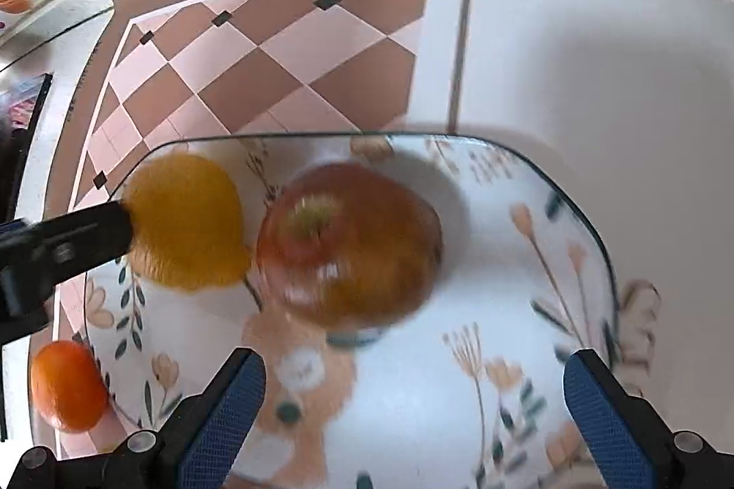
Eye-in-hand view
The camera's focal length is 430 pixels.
**Question:** Which way along the image's horizontal axis does the red apple need to go to meet the yellow-orange fruit at (186, 219)? Reply with left or right. Return JSON.
**Answer:** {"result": "left"}

**Question:** Is the measured width of the red apple above 200 mm? Return JSON.
**Answer:** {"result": false}

